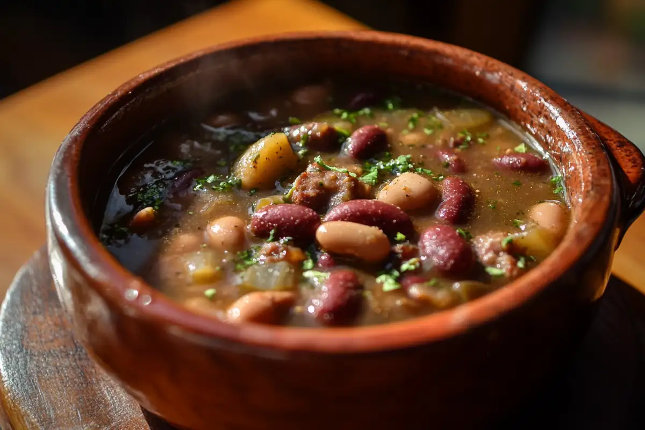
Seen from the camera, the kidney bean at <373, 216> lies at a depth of 0.24 m.
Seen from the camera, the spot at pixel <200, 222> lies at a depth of 0.25 m.
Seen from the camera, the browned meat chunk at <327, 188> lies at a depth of 0.25 m.
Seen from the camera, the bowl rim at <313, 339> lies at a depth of 0.18 m.
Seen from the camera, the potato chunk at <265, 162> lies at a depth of 0.26 m.
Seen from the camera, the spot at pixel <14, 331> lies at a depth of 0.25 m.
